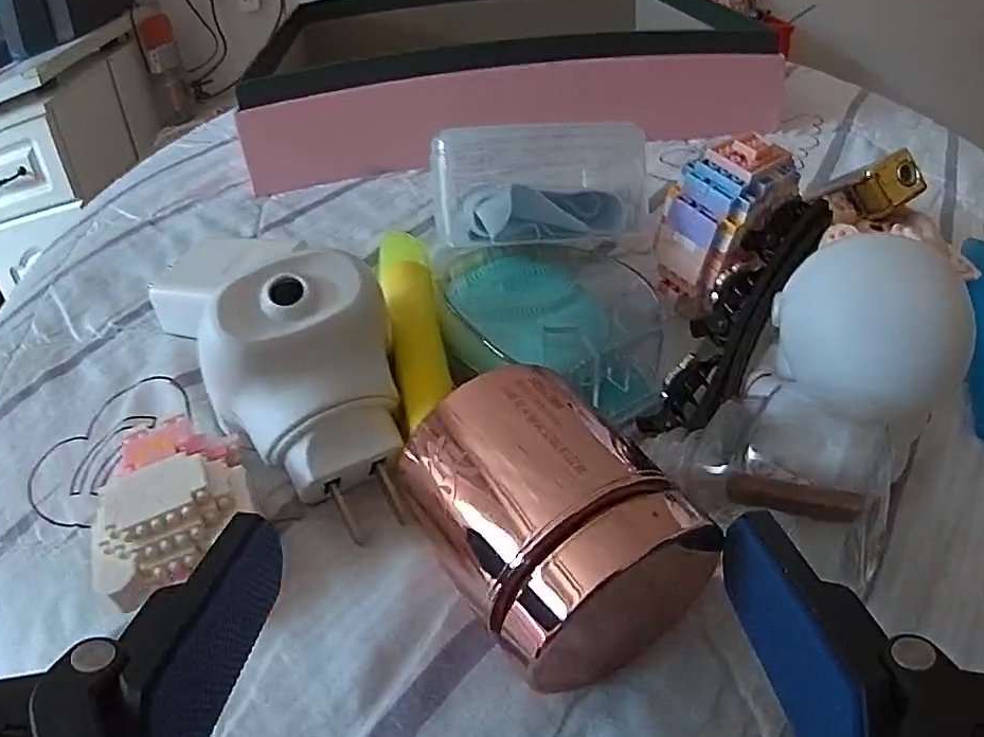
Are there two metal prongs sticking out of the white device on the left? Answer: Yes, there are
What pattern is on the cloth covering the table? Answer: Stripes and line-drawn shapes
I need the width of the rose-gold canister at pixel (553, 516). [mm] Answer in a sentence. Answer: To grasp the rose-gold canister at pixel (553, 516), the gripper must open about 40 mm.
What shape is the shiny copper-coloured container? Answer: A cylinder
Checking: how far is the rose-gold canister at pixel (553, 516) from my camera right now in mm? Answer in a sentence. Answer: The estimated depth of the rose-gold canister at pixel (553, 516) from the camera is 103 mm.
